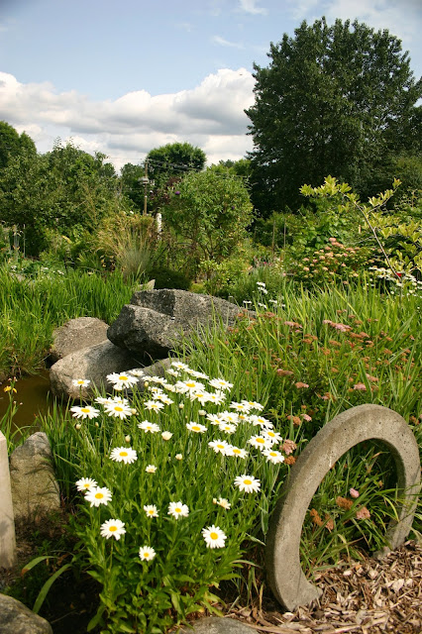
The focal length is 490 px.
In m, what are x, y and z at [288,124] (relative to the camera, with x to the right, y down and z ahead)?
(4.75, -11.76, 29.61)

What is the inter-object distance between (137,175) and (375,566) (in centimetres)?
4298

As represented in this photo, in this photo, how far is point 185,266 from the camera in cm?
1069

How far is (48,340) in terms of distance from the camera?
638cm

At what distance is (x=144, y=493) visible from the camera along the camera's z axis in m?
1.73

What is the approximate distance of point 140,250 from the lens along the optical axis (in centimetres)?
987

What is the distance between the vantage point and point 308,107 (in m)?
29.5

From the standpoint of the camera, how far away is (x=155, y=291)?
557cm

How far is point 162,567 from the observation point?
1.64 metres

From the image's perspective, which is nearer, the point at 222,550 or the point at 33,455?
the point at 222,550

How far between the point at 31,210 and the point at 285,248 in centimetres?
862

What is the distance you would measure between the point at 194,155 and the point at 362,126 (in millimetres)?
23268

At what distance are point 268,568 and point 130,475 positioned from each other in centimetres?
69

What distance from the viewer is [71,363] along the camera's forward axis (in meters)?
5.59

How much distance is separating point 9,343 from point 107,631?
4808 millimetres

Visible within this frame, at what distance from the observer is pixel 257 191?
34094mm

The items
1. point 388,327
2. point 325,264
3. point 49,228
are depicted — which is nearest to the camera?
point 388,327

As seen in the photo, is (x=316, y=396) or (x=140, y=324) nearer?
(x=316, y=396)

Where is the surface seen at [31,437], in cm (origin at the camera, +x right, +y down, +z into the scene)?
(-99, 66, 266)

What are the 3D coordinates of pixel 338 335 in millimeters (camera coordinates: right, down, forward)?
(956, 138, 3645)

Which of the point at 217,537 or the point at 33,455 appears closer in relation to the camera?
the point at 217,537

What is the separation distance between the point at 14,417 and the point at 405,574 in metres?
3.90

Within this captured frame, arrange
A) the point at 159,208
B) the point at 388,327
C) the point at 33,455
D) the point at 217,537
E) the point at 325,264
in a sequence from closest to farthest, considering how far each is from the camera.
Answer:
the point at 217,537, the point at 33,455, the point at 388,327, the point at 325,264, the point at 159,208
